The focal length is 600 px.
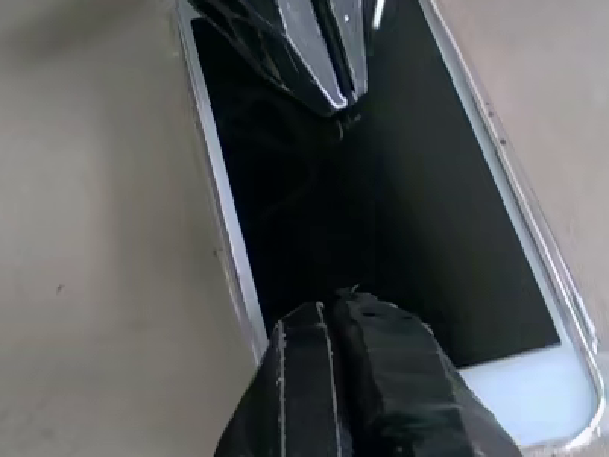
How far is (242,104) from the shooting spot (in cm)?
12.3

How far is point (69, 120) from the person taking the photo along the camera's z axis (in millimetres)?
126

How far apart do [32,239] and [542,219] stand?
0.324 ft

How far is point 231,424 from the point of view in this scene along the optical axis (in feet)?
0.214

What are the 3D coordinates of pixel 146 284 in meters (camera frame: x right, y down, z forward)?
(-0.030, 0.011, 0.112)

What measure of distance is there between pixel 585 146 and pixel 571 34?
0.087ft

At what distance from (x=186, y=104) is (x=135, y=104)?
0.036ft

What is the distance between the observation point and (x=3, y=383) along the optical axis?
106 millimetres

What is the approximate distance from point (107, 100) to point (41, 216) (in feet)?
0.093

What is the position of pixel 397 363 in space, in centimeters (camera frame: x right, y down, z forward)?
(1.1, 1.6, 7.0)

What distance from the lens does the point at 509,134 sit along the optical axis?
121mm

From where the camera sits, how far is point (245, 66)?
0.414 feet

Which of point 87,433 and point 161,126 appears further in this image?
point 161,126

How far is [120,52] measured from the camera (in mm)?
131

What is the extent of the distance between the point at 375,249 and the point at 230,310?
29mm

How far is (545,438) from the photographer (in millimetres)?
100

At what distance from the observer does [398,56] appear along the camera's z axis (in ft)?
0.418

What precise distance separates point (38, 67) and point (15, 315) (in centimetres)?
5.6

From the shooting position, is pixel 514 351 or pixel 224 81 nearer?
pixel 514 351

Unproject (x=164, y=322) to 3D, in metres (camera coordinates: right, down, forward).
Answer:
(-0.026, 0.018, 0.109)
